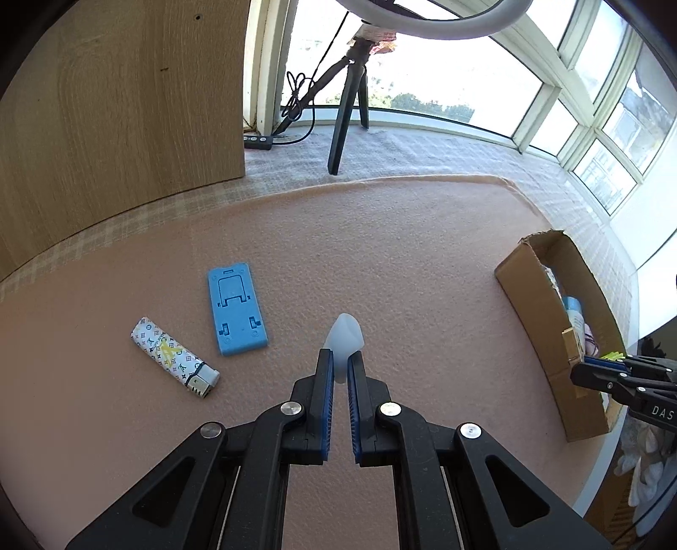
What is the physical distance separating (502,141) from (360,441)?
0.955 metres

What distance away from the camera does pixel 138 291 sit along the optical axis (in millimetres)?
182

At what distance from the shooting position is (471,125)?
588 mm

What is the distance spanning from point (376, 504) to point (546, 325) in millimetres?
243

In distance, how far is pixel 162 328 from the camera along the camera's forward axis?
0.173 meters

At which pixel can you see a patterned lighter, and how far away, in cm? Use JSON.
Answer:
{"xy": [174, 356], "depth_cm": 15.6}

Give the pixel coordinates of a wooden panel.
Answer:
[119, 106]

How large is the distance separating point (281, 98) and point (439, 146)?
0.344 metres

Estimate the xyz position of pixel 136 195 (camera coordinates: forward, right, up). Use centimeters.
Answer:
(21.9, -23.5, 10.8)

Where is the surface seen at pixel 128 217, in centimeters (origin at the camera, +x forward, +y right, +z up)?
(22.0, -24.5, 8.2)

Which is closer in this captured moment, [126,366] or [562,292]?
[126,366]

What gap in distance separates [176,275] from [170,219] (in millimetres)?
81

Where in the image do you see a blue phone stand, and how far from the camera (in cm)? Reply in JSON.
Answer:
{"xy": [236, 308], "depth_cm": 19.1}

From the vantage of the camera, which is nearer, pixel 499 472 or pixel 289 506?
pixel 499 472

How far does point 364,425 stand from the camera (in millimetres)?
70

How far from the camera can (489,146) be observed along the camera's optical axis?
593 millimetres

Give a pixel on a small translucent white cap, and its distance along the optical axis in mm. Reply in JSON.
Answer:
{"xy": [344, 335], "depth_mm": 126}

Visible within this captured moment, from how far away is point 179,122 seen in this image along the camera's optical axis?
0.192m

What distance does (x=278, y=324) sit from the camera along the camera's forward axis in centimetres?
19.8

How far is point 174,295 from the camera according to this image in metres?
0.190

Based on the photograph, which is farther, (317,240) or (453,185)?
(453,185)

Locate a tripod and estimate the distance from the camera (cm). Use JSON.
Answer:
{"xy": [347, 106], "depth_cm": 27.5}
